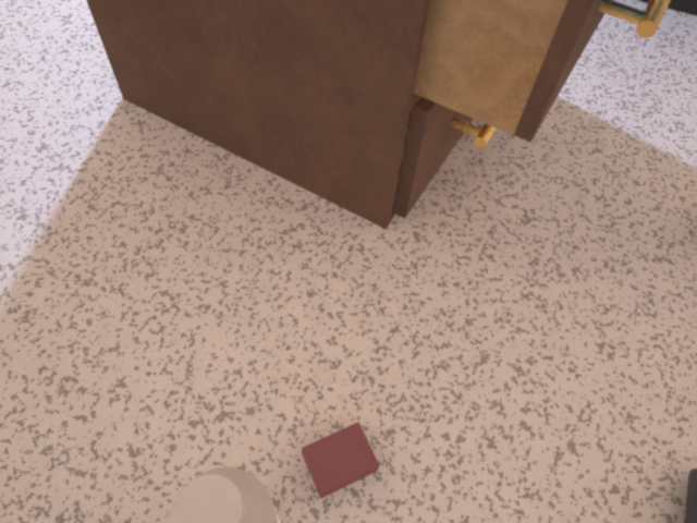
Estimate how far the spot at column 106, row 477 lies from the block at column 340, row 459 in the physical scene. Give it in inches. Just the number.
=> 6.1
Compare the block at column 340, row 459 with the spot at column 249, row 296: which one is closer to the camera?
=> block at column 340, row 459
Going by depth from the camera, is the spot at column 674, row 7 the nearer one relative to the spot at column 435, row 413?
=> no
